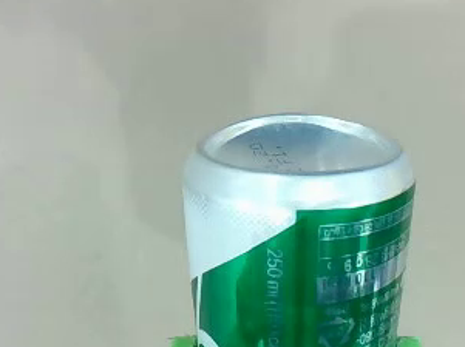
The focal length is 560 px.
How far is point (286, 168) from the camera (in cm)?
10.5
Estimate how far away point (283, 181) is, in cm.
10.3
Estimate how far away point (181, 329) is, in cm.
26.8
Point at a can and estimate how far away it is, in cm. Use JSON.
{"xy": [295, 198], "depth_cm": 10.2}
